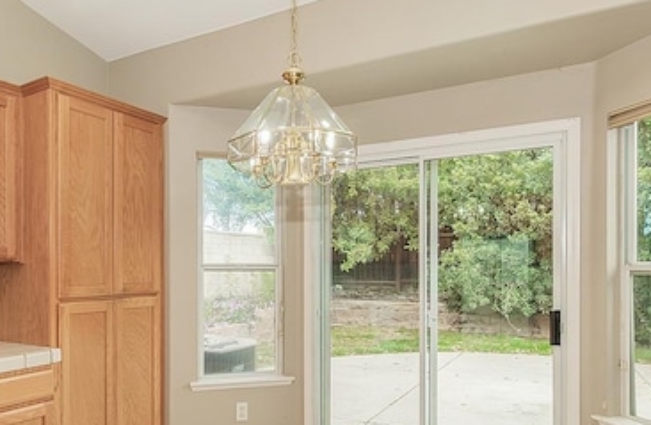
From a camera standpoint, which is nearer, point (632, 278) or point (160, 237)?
point (632, 278)

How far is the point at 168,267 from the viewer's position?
11.3ft

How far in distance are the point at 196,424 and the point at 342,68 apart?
2.38 m

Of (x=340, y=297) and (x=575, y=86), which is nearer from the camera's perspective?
(x=575, y=86)

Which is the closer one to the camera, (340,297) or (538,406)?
(538,406)

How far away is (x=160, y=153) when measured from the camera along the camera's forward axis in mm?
3504

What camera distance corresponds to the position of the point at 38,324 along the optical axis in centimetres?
271

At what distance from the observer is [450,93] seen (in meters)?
3.34

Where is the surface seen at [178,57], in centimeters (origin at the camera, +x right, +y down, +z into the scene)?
(-96, -99, 356)

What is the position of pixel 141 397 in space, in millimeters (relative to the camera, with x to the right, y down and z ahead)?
(-1153, 1155, 3186)

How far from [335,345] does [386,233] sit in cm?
86

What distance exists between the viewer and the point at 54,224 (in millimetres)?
2731

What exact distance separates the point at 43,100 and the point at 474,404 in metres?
3.01

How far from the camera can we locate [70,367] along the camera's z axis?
2743 millimetres

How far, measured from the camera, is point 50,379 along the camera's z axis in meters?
2.55

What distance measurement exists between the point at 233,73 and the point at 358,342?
1903mm

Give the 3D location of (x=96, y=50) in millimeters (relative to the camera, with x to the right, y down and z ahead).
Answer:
(-1580, -1099, 3755)

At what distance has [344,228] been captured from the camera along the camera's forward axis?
3715mm

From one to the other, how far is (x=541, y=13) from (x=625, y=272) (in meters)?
1.34

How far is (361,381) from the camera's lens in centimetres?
361

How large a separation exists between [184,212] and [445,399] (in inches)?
81.1
